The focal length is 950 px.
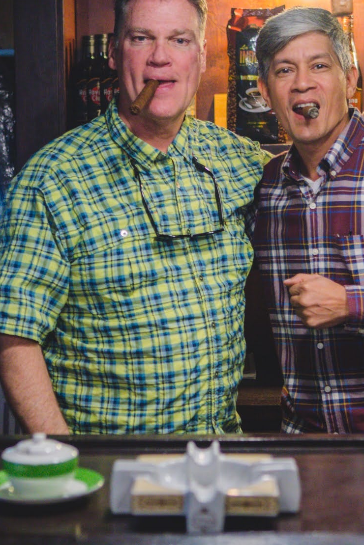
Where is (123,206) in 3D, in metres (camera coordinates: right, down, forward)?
(-0.13, -0.15, 2.18)

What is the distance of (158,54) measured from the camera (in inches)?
88.0

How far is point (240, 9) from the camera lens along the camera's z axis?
3.35 metres

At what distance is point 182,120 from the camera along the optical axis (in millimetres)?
2336

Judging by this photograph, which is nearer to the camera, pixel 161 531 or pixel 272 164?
pixel 161 531

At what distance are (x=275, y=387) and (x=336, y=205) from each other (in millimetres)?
1130

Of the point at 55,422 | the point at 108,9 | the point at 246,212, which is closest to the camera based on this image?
the point at 55,422

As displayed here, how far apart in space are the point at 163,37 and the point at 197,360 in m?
0.77

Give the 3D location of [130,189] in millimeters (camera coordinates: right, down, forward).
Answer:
(-118, -192, 2202)

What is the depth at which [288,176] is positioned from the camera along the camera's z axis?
236 cm

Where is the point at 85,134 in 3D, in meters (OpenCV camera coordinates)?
(-0.23, -0.33, 2.28)

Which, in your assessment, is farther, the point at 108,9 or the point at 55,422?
the point at 108,9

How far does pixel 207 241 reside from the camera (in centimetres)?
225

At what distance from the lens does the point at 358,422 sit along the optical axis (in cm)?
217

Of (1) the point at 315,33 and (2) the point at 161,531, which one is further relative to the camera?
(1) the point at 315,33

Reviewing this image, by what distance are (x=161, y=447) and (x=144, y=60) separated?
975 mm

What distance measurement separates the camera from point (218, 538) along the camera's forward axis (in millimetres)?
1273

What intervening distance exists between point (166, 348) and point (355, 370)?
0.45 m

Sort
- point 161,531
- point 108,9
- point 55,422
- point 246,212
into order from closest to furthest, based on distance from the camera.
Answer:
1. point 161,531
2. point 55,422
3. point 246,212
4. point 108,9

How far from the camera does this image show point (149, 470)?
138 centimetres

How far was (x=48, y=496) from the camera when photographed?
1407 millimetres

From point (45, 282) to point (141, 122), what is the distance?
18.5 inches

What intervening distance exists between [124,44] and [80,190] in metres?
0.40
